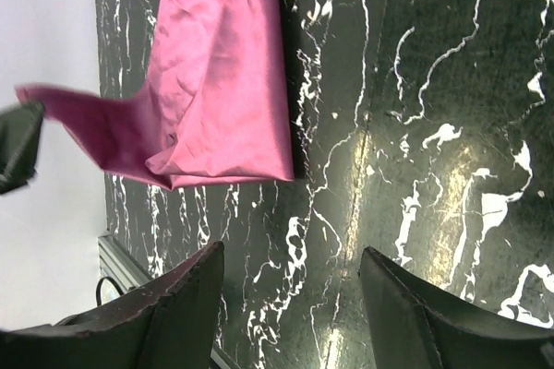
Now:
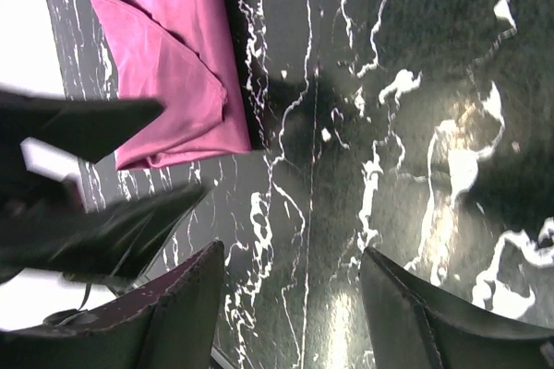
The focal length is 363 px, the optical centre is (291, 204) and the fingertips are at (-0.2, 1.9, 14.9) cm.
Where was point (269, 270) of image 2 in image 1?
[299, 289]
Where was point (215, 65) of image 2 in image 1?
[267, 101]
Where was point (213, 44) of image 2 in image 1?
[268, 83]
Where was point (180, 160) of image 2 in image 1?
[217, 180]
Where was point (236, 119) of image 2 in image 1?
[282, 150]
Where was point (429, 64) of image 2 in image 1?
[469, 121]
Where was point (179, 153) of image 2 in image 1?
[217, 174]
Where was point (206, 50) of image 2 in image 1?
[260, 86]
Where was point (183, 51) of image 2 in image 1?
[236, 84]
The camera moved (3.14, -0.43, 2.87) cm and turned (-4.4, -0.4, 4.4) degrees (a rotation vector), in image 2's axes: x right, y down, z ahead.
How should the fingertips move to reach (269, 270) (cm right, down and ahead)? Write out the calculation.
Same point in image 1: (299, 289)
Lens distortion: small
With the camera's turn undone = (299, 289) rotated by (4.4, 0.4, -4.4) degrees = (307, 259)
Disparity in x = 307 − 269 = 38 px
Pixels from centre = 307 − 291 = 16 px
Depth = (focal length × move right − pixels from centre × move ahead) ÷ disparity = (363 × 3.14 − 16 × 2.87) ÷ 38 = (1139.82 − 45.92) ÷ 38 = 1093.9 ÷ 38 = 28.8 cm
Right of the camera = (x − centre x) × depth ÷ focal length = (269 − 291) × 28.8 ÷ 363 = -1.7 cm
Down from the camera = (y − centre y) × depth ÷ focal length = (270 − 204) × 28.8 ÷ 363 = 5.2 cm
Offset = (right, down, depth) − fingertips = (-1.7, 5.2, 28.8) − (-0.2, 1.9, 14.9) = (-1.5, 3.3, 13.9) cm
Between the fingers? no
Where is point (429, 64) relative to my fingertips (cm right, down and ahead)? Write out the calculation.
Same point in image 1: (469, 121)
Lens distortion: small
With the camera's turn undone = (469, 121) rotated by (4.4, 0.4, -4.4) degrees = (468, 77)
Disparity in x = 468 − 429 = 39 px
Pixels from centre = 468 − 291 = 177 px
Depth = (focal length × move right − pixels from centre × move ahead) ÷ disparity = (363 × 3.14 − 177 × 2.87) ÷ 39 = (1139.82 − 507.99) ÷ 39 = 631.83 ÷ 39 = 16.2 cm
Right of the camera = (x − centre x) × depth ÷ focal length = (429 − 291) × 16.2 ÷ 363 = 6.2 cm
Down from the camera = (y − centre y) × depth ÷ focal length = (64 − 204) × 16.2 ÷ 363 = -6.2 cm
Offset = (right, down, depth) − fingertips = (6.2, -6.2, 16.2) − (-0.2, 1.9, 14.9) = (6.4, -8.1, 1.3) cm
Between the fingers? no
